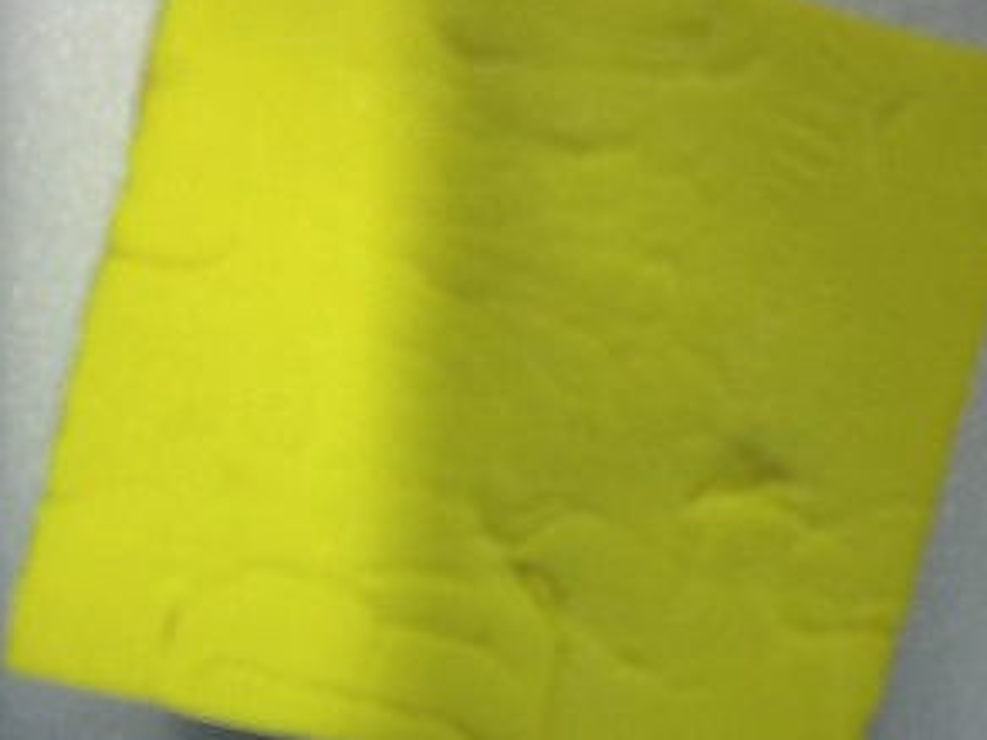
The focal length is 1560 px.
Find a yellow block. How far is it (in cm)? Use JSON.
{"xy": [535, 322], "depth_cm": 10.8}
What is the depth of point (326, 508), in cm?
10.9
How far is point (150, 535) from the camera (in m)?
0.108
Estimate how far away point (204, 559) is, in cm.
10.9
